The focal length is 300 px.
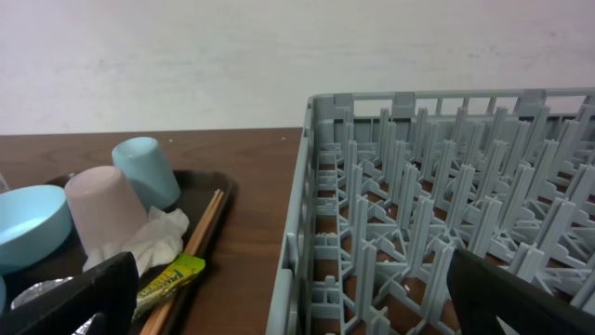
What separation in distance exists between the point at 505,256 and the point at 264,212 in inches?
10.33

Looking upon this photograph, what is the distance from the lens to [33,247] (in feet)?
1.031

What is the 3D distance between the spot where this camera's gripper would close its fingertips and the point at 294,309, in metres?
0.096

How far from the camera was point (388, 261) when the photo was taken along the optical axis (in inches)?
11.48

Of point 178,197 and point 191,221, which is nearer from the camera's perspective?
point 191,221

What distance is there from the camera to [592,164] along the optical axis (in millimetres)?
369

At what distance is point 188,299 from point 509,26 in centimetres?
62.4

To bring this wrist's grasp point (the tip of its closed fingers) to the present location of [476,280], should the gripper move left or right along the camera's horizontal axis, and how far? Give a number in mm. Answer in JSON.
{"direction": "right", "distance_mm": 48}

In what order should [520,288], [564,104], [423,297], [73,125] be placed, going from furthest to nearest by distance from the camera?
[73,125]
[564,104]
[423,297]
[520,288]

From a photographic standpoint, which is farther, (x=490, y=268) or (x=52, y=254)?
(x=52, y=254)

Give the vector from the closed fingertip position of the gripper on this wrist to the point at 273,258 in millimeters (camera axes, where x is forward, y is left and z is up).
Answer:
(224, 22, -62)

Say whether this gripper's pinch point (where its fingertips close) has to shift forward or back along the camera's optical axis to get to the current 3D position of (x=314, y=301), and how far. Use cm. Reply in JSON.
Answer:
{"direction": "forward", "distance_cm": 16.2}

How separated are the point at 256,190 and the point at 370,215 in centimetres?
16.6

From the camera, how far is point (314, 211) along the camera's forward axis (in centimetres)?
33.8

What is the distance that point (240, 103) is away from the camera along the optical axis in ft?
1.977

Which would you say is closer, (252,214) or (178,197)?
(252,214)

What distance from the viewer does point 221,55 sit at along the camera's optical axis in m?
0.558

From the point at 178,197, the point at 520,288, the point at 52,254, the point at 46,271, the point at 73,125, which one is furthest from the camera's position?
the point at 73,125

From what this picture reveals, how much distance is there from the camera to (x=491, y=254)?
0.303 m

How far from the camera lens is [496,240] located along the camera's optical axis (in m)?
0.308

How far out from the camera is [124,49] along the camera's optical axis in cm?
56.4

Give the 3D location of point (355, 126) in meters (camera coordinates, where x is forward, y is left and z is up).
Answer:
(0.488, -0.098, 0.065)

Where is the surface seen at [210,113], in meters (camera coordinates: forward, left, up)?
(0.616, 0.172, 0.109)

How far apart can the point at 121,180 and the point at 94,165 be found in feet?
0.866

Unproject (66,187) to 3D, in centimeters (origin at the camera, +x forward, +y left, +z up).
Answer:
(31.0, 23.7, -2.2)

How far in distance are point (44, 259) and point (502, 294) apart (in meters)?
0.432

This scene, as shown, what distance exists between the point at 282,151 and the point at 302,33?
0.211 meters
